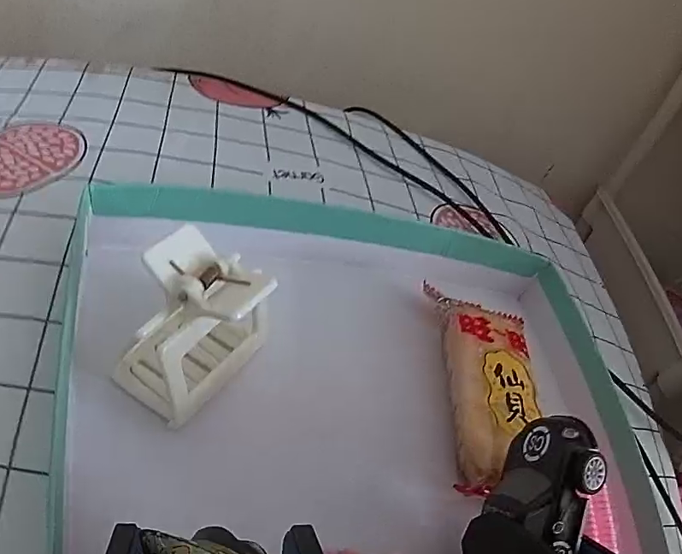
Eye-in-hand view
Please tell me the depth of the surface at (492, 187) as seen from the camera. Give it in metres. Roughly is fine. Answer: It's 0.37 m away.
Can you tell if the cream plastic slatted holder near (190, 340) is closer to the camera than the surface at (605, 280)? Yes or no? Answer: yes
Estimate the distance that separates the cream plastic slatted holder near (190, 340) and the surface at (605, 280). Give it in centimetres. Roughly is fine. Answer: I get 43 cm.
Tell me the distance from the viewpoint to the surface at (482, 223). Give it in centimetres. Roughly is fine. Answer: About 33 cm from the camera.
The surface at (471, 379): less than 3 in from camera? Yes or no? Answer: no
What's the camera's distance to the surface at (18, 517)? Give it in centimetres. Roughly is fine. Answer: About 12 cm.
